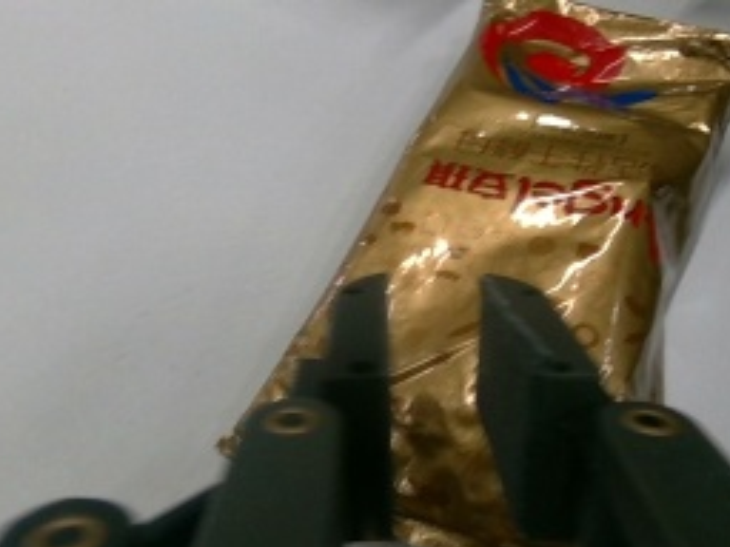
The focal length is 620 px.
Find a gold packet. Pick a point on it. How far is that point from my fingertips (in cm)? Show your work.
Where the fingertips would meet: at (449, 353), depth ≈ 11.2 cm
Gold packet: at (551, 180), depth ≈ 15.2 cm
Ahead = object depth − fingertip depth = 15.2 − 11.2 = 4.0 cm
Right of the fingertips ≈ 2.9 cm
Down from the fingertips ≈ -4.2 cm
Total distance = √(ahead² + right² + down²) = √(4.0² + 2.9² + (-4.2)²) = 6.5 cm
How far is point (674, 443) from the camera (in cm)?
7.1
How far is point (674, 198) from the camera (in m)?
0.156
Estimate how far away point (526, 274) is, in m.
0.141
